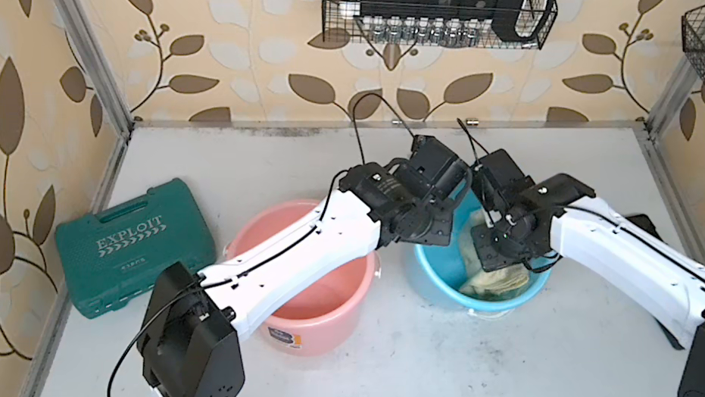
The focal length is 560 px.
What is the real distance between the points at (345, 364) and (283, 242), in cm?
44.2
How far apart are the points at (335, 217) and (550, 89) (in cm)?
80.9
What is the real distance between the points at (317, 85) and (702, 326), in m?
0.88
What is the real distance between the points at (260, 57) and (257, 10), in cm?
10.6
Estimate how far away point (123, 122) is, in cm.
123.6
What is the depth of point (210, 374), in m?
0.46
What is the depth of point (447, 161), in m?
0.62
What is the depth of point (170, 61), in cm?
113.4
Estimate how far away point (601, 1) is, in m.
1.03
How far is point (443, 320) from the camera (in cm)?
93.8
